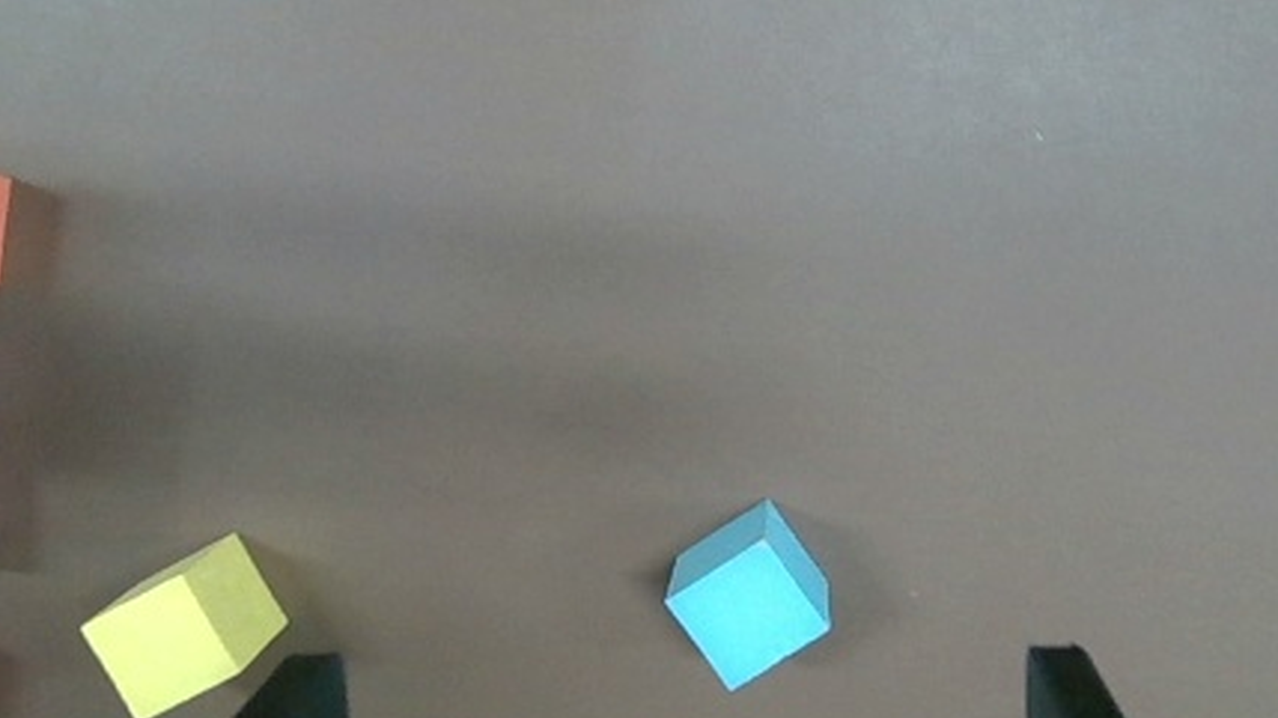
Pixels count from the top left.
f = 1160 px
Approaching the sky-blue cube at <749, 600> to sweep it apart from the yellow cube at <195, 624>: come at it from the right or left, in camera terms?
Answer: left
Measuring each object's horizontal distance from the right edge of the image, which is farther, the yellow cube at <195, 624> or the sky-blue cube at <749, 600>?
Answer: the yellow cube
